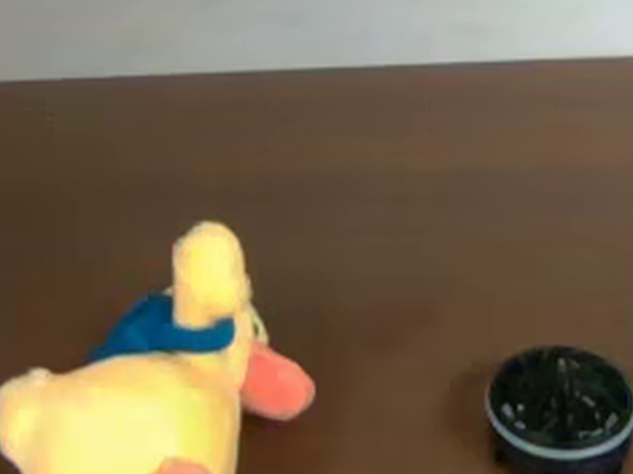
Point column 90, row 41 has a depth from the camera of 26 in.
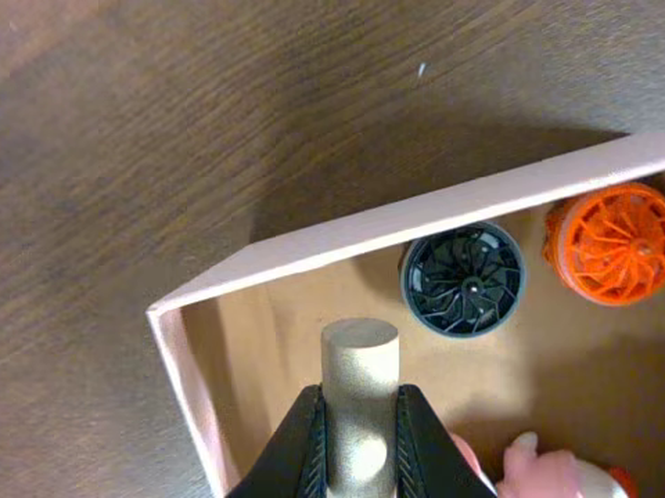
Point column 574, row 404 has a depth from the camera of 8 in.
